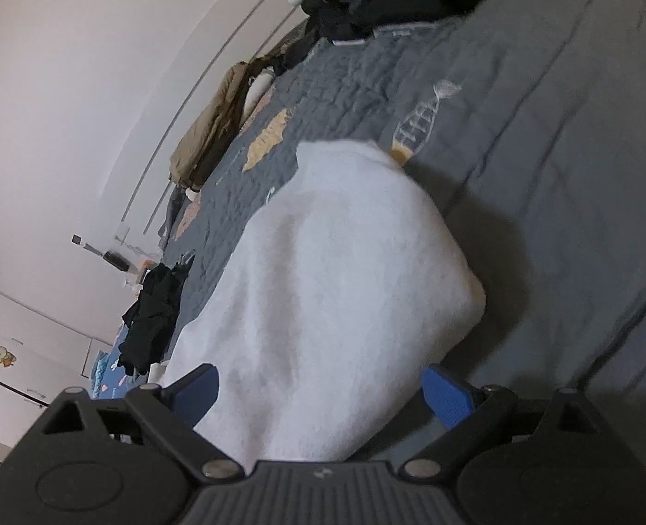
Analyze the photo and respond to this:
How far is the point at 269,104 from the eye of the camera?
1.143 m

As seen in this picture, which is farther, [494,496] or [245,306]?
[245,306]

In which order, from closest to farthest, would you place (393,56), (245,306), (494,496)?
(494,496) < (245,306) < (393,56)

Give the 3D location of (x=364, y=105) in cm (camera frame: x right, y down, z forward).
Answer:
(6.0, -22.9, 46.7)

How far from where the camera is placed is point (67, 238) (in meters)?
1.793

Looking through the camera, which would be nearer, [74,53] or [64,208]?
[74,53]

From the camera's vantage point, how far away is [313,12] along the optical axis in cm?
75.9

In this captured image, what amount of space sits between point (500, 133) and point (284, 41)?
1.547m

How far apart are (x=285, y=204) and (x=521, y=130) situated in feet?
0.789

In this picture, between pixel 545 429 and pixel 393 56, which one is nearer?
pixel 545 429

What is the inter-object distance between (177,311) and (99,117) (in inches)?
55.65

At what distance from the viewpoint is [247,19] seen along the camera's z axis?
1364 millimetres

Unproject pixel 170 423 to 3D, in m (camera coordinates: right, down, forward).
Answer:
(-0.034, 0.035, 0.066)

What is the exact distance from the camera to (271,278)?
0.313m

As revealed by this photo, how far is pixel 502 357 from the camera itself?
16.8cm

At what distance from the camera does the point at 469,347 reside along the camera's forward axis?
18.8 centimetres

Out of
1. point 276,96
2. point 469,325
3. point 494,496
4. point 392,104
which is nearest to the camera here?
point 494,496

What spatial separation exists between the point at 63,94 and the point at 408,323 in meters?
2.116

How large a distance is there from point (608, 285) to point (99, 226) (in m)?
2.288

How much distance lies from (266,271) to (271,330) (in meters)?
0.058

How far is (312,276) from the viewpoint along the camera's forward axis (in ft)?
0.939

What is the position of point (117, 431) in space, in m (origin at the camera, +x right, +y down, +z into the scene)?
(-0.054, 0.043, 0.072)

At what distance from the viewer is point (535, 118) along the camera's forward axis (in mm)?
208
